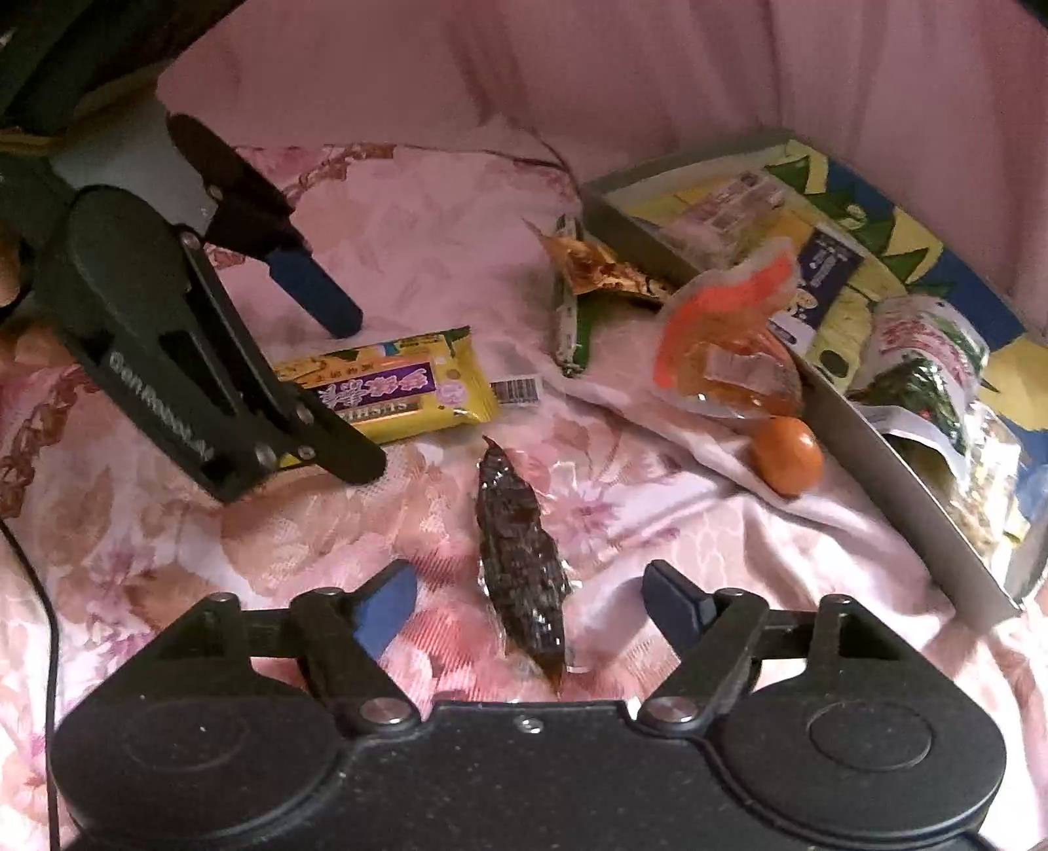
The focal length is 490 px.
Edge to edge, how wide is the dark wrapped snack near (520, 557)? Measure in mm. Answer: About 25 mm across.
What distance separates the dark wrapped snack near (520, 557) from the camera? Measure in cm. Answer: Roughly 14.4 cm from the viewpoint.
